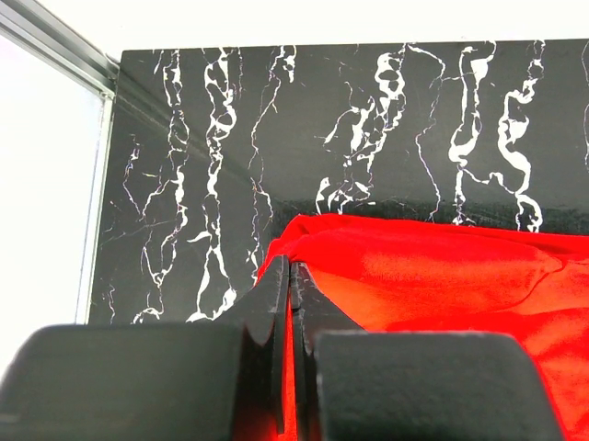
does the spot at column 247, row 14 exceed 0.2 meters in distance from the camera yes
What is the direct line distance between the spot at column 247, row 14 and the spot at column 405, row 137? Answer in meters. roughly 0.170 meters
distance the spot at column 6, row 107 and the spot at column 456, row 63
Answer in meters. roughly 0.384 meters
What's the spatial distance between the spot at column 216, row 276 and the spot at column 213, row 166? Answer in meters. roughly 0.103 meters
